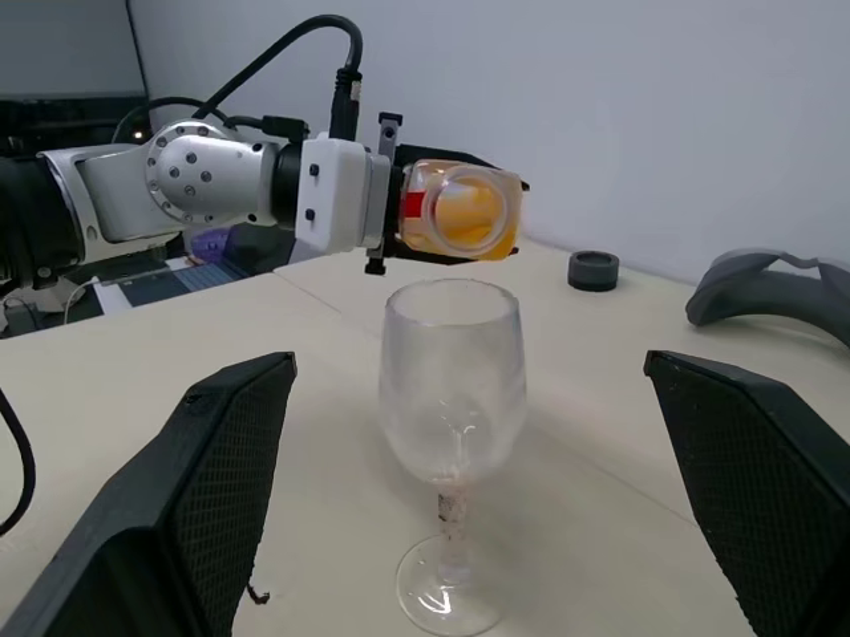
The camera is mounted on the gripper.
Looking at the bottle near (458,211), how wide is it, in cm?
5.7

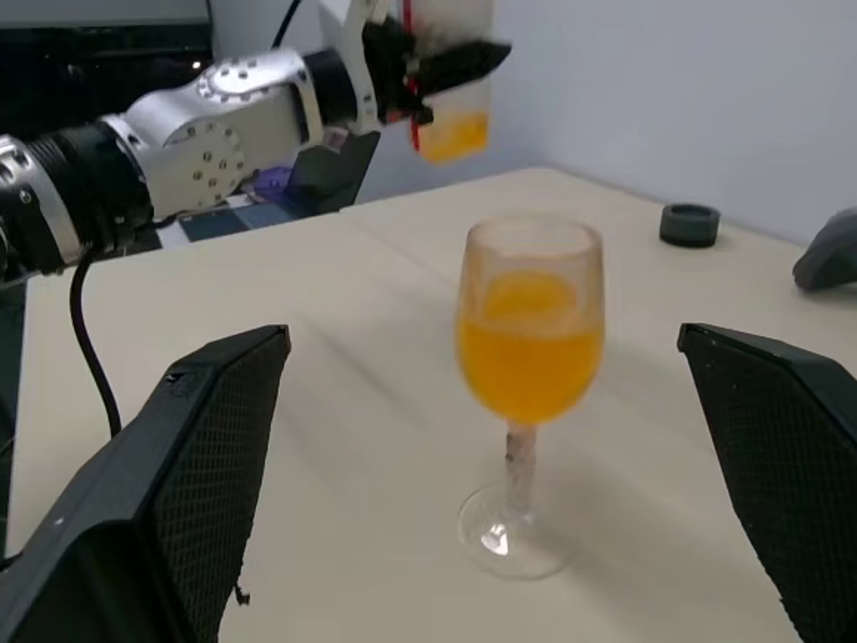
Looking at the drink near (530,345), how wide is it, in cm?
5.8

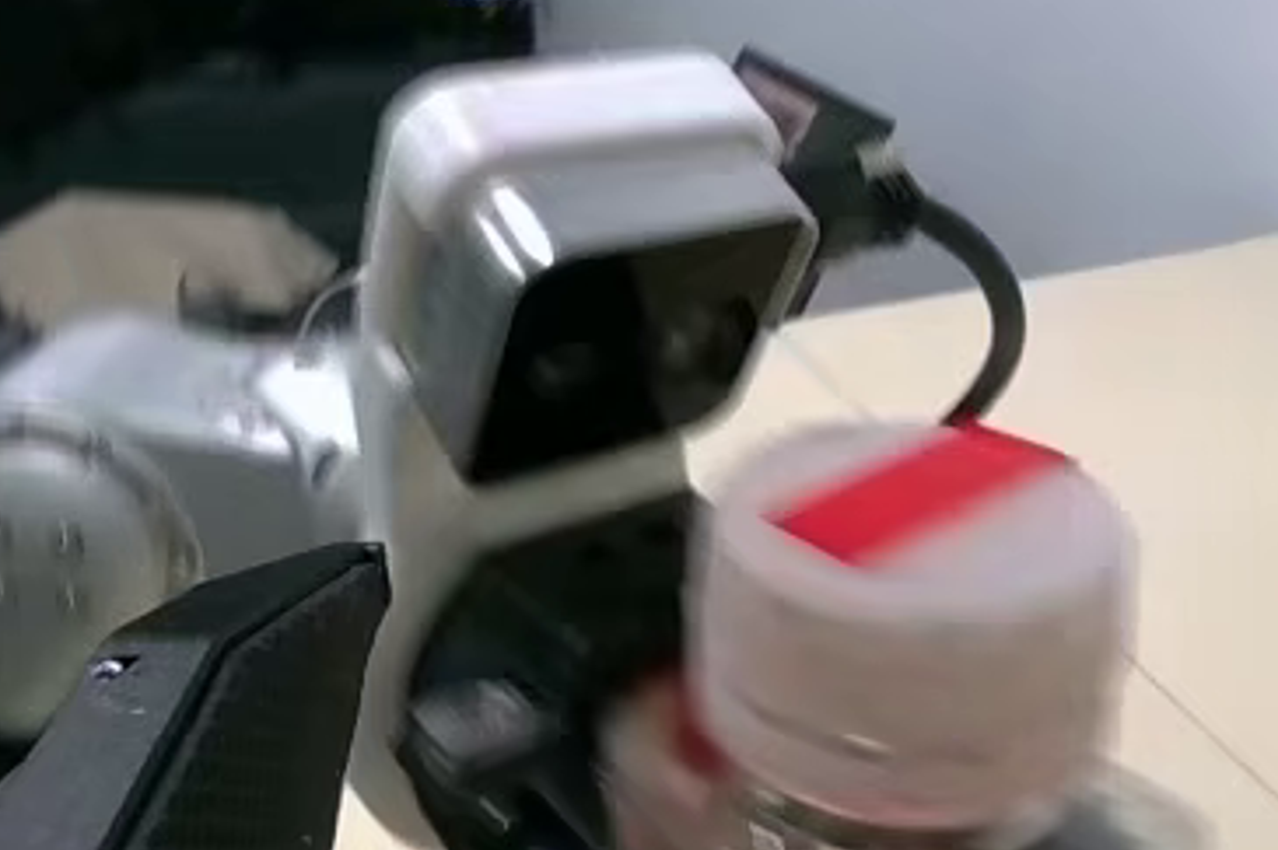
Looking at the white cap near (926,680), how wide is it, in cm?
3.6

